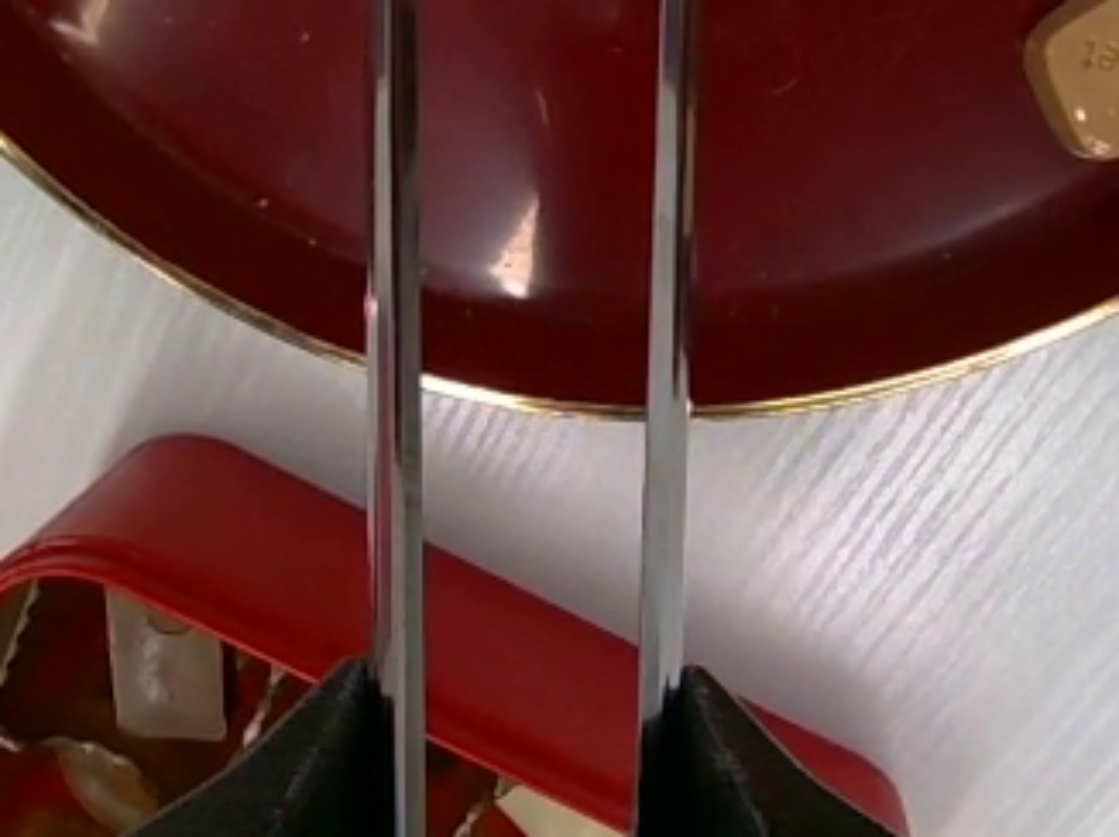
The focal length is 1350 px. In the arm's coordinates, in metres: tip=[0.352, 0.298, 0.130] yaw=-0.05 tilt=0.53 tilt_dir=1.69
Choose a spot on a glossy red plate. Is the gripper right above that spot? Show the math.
Glossy red plate: at (887, 214)
Where the gripper would land: (593, 411)
Error right in the image ≈ 0.051 m
Error up in the image ≈ 0.039 m
Image right, in the arm's axes = (cos(yaw), sin(yaw)) = (cos(-0.05), sin(-0.05)) = (0.999, -0.050)
Image up, in the arm's axes = (-sin(yaw), cos(yaw)) = (0.050, 0.999)
Move = error right · image right + error up · image up = 0.051 · (0.999, -0.050) + 0.039 · (0.050, 0.999) = (0.053, 0.036) m
Goal = tip + move = (0.352, 0.298) + (0.053, 0.036) = (0.405, 0.334) m
Length of the move = √(0.053² + 0.036²) = 0.064 m
Lined up (within 0.02 m)? 0.064 ≥ 0.02, so no
